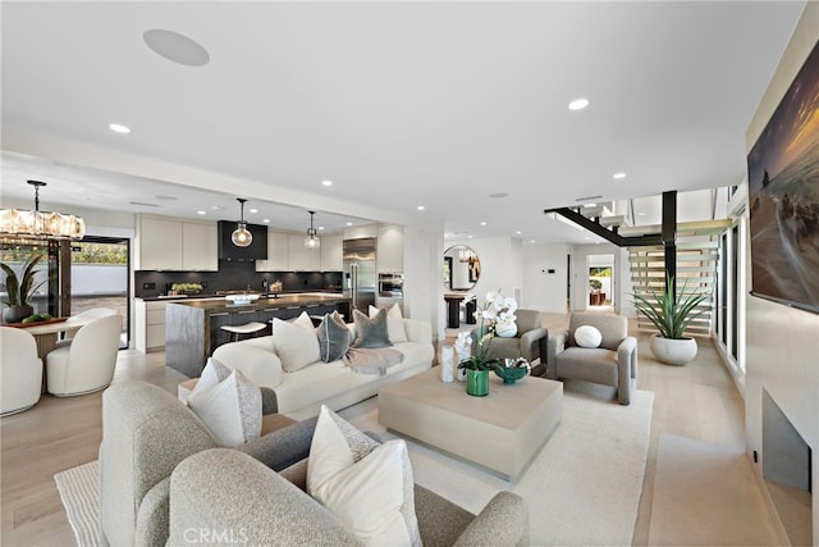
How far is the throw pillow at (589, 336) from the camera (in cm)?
398.6
